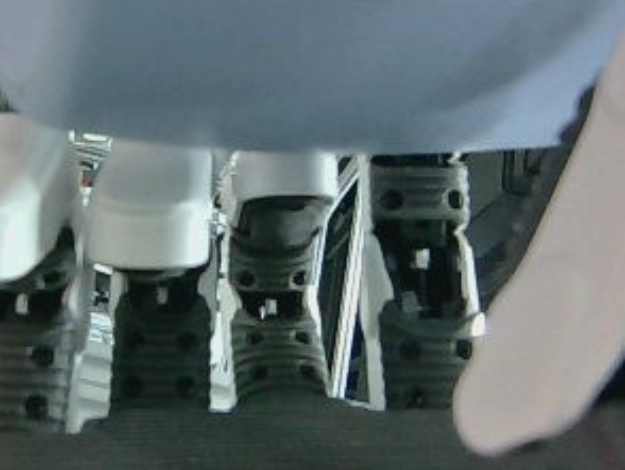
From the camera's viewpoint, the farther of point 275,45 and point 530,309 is point 275,45.
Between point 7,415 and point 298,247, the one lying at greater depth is point 298,247.
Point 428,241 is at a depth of 0.199 m.
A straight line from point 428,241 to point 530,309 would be 0.093 m long.
